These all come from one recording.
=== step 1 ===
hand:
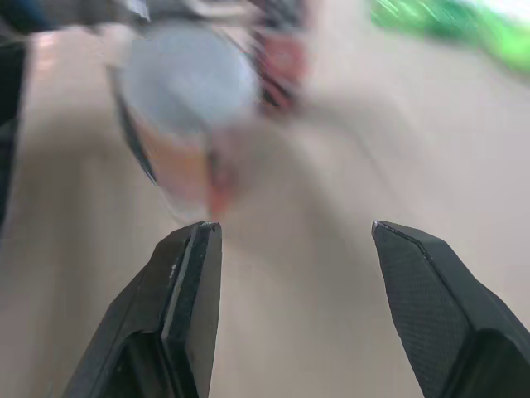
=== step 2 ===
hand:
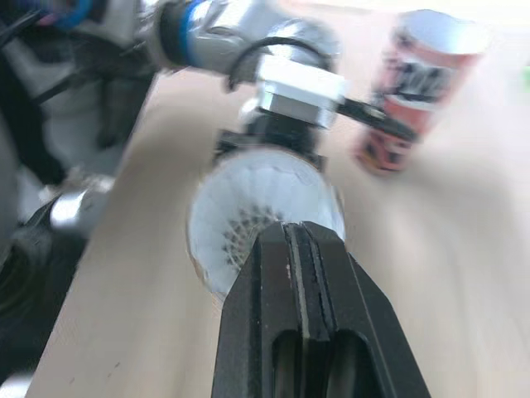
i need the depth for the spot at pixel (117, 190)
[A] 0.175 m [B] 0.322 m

B

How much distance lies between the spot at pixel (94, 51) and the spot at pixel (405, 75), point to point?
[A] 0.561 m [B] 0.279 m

B

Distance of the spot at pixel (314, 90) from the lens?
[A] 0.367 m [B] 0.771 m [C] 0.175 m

C

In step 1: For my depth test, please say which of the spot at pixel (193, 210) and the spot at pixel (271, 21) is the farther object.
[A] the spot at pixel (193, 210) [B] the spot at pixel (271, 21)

B

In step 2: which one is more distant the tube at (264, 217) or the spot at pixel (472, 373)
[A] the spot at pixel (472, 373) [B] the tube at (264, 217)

A

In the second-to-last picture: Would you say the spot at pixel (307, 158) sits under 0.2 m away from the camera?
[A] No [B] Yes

A

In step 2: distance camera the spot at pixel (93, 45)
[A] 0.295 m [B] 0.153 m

A

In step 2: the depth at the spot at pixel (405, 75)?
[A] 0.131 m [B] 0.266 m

B

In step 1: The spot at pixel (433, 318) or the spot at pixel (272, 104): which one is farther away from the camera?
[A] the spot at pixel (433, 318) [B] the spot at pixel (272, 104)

B

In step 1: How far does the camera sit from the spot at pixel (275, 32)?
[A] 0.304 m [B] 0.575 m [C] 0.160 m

A

